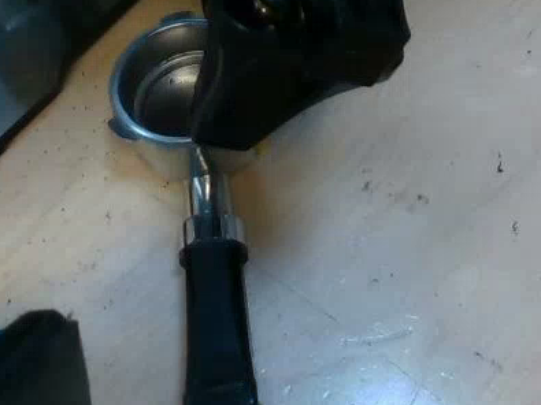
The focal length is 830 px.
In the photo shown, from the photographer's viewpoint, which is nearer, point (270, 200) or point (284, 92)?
point (284, 92)

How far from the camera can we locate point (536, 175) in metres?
0.34

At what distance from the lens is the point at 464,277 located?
325 mm

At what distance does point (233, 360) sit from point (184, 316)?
41 millimetres

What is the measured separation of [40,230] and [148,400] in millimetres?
80

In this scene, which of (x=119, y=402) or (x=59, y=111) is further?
(x=59, y=111)

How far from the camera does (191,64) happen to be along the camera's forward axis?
0.34m

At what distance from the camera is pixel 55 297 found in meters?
0.32

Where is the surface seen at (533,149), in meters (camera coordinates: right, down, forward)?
(0.111, -0.022, 0.347)

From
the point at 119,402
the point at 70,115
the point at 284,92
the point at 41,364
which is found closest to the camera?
the point at 41,364

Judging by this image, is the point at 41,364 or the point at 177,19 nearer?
the point at 41,364

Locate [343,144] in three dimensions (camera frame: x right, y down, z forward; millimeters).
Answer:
(30, -25, 347)

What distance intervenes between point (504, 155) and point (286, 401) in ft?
0.45

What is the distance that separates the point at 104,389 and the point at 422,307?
12.2 centimetres

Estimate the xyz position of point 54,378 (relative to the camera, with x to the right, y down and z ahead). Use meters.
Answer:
(-0.028, 0.022, 0.109)

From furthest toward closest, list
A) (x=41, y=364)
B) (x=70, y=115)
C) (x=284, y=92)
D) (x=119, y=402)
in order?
(x=70, y=115), (x=119, y=402), (x=284, y=92), (x=41, y=364)

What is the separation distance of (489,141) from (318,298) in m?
0.10

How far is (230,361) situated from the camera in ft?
0.93

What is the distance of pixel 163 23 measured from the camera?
0.32m

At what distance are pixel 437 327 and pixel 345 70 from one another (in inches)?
5.66

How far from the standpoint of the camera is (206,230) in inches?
12.01

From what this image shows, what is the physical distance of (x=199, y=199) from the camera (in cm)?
31.2

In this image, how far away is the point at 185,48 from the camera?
0.33 m
